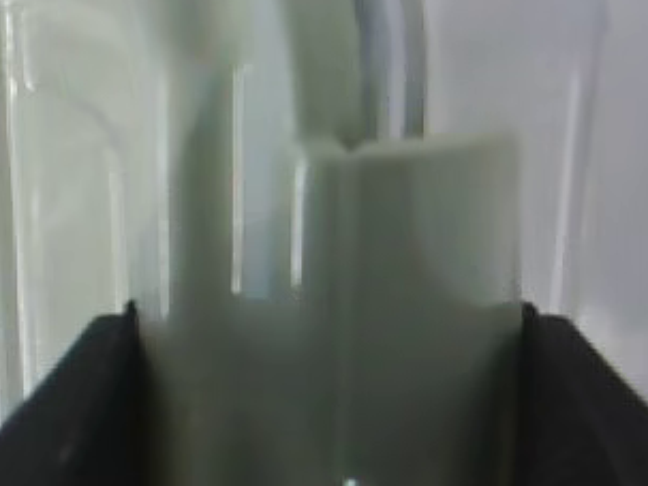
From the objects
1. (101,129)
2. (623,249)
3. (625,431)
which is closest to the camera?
(625,431)

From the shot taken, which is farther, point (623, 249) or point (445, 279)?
point (623, 249)

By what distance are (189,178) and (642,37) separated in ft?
0.31

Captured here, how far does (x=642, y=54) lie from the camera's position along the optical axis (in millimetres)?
166

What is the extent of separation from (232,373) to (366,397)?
0.045ft

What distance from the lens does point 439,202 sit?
3.81 inches

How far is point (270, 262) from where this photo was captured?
9.9cm

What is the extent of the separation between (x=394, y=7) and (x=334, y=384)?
0.117 feet

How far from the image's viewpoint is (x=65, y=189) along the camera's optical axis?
135 millimetres

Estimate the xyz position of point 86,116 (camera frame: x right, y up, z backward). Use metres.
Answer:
(-0.028, 0.015, -0.124)

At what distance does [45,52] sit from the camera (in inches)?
5.10

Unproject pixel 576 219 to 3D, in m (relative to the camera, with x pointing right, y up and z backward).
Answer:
(0.044, 0.004, -0.182)

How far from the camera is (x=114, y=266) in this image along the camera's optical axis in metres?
0.13

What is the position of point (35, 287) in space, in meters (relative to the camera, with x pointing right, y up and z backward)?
(-0.041, -0.006, -0.150)

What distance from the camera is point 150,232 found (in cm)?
11.0

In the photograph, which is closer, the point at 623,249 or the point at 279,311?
the point at 279,311

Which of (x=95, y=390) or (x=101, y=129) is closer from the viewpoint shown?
(x=95, y=390)

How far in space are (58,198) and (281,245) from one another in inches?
1.98

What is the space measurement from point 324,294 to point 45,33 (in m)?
0.06

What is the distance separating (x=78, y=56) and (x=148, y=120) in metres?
0.02

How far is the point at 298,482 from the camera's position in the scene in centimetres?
10.4

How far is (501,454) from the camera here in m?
0.11

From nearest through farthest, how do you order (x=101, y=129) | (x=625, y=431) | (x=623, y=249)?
(x=625, y=431) < (x=101, y=129) < (x=623, y=249)
